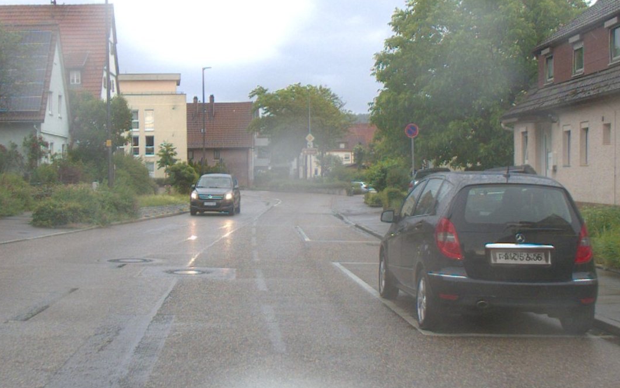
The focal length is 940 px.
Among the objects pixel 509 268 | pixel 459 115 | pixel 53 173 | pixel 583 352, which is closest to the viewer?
pixel 583 352

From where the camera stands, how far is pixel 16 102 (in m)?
43.6

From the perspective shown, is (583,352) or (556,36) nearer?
(583,352)

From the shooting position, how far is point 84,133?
168 ft

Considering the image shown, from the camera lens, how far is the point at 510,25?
34989 mm

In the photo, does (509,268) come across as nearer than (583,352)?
No

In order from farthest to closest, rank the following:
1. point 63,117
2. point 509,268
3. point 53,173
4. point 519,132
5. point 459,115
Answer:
point 63,117
point 53,173
point 459,115
point 519,132
point 509,268

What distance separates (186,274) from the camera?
14.3m

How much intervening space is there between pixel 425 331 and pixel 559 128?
19.4 m

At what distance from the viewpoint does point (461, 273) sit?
371 inches

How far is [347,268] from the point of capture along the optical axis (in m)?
16.2

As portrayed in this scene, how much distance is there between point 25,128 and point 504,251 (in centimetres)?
3770

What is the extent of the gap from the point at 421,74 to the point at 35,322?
2897cm

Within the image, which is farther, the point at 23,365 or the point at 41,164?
the point at 41,164

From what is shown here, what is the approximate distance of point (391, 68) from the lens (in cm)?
3776

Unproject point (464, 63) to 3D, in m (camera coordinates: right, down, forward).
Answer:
(5.86, -4.74, 36.38)

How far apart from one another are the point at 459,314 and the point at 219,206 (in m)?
28.9

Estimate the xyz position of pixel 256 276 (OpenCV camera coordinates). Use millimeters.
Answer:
(-833, 1213, 14573)

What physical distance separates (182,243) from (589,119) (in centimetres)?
1124

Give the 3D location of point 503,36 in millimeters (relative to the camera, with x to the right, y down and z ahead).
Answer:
(7137, -5577, 35545)

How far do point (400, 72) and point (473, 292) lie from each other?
32.1 meters

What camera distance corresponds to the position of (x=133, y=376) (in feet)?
23.4

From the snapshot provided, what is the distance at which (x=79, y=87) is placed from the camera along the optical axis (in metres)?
61.3
